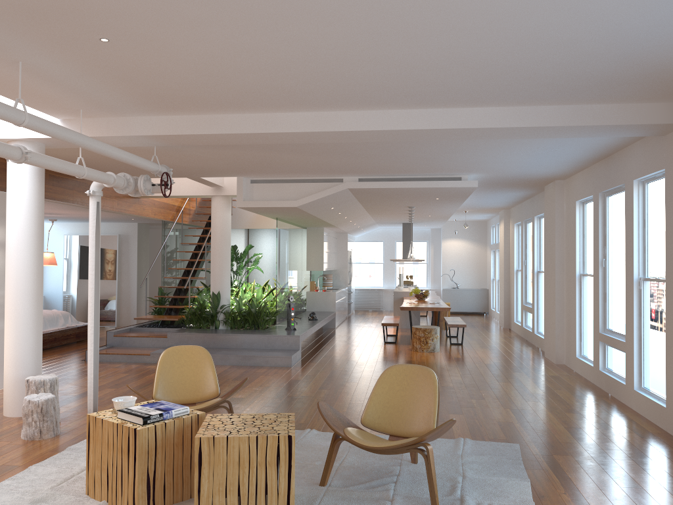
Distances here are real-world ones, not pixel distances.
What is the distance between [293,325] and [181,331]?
5.84 feet

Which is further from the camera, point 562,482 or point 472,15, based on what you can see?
point 562,482

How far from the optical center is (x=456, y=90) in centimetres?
446

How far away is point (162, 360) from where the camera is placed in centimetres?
499

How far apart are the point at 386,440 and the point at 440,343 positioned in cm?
713

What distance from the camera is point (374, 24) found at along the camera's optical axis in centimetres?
322

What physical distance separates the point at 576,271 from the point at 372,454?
4775 mm

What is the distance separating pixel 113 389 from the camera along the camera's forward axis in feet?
22.0

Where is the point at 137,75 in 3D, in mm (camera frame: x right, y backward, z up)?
(-1411, -4136, 1257)

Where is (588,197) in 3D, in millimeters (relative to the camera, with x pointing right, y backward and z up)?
(3250, -7516, 708)

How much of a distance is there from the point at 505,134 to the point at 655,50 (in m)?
1.66

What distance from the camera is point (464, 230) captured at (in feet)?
56.6

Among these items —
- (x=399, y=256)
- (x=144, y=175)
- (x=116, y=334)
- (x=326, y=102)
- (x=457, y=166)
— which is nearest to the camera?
(x=326, y=102)

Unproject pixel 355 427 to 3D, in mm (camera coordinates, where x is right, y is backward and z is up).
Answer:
(129, -4010, -1201)

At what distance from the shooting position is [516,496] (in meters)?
3.68

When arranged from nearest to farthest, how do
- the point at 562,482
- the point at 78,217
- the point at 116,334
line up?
the point at 562,482, the point at 116,334, the point at 78,217

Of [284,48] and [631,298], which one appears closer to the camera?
[284,48]

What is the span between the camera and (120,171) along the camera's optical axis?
7.97 metres

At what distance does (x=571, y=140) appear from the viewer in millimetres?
5806

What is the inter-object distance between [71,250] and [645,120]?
12110mm

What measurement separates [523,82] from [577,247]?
4.35 meters

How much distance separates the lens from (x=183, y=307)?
33.5 feet

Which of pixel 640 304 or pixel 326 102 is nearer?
pixel 326 102
